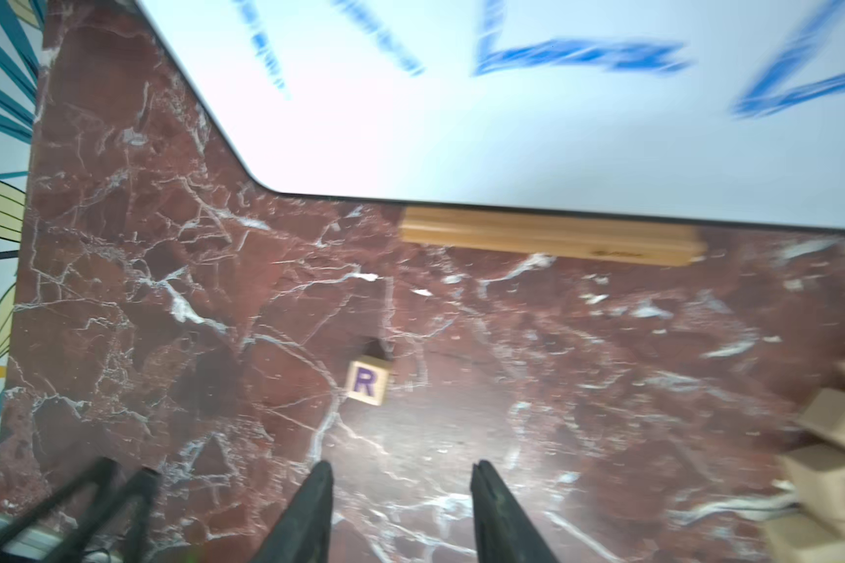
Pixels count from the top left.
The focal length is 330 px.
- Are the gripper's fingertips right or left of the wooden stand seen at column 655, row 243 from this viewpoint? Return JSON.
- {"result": "left"}
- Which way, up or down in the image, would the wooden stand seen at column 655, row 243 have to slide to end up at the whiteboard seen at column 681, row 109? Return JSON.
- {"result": "up"}
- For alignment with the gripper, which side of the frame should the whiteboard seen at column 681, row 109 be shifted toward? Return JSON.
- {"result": "left"}
